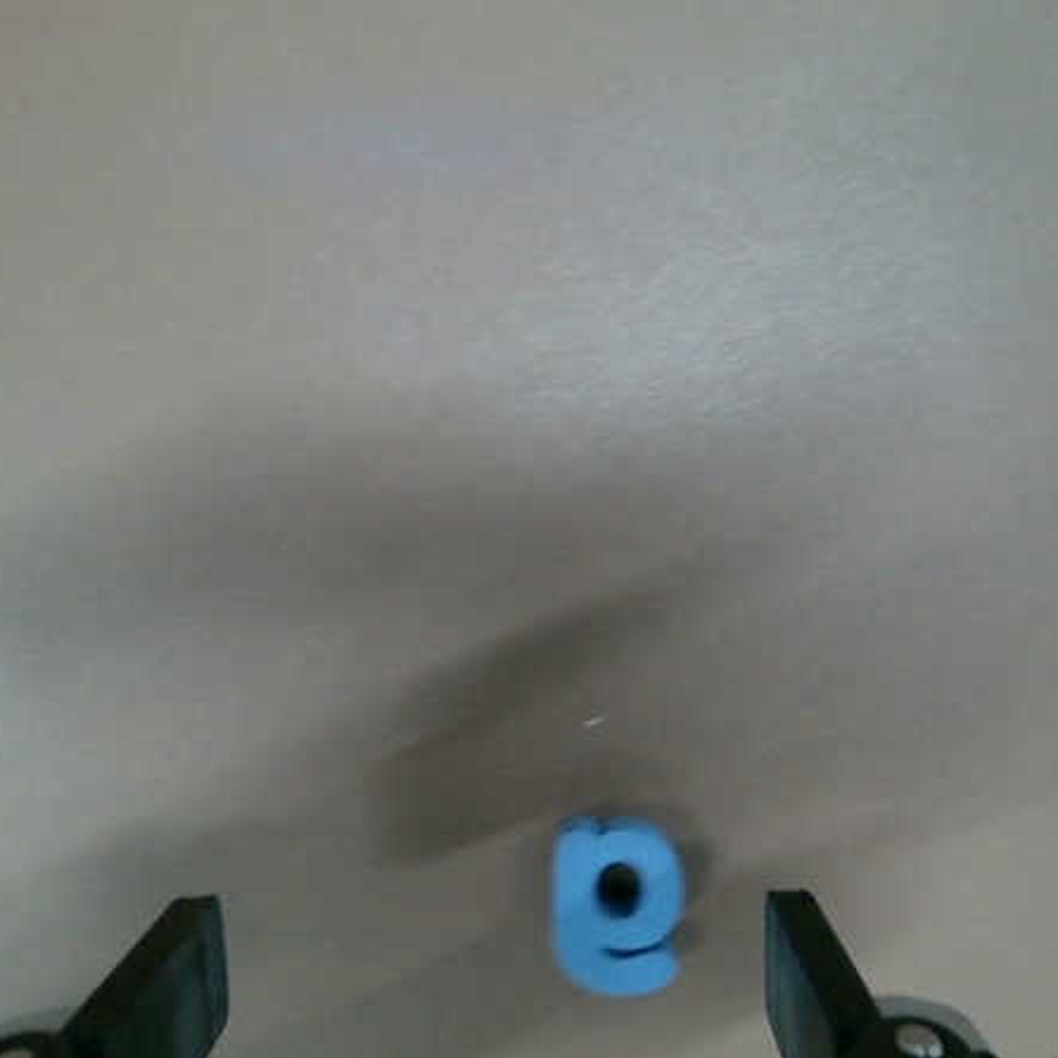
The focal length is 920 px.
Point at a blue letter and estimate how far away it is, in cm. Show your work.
Position in the image: (617, 876)
Opposite edges: (619, 819), (619, 995)
Size in the image = 995 − 819 = 176 px
Real size ≈ 3.4 cm
Distance from the camera = focal length × real size / size in the image = 920 × 3.4 / 176 = 17.8 cm
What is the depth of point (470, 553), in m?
0.168
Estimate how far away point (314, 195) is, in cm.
16.0
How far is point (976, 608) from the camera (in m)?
0.170
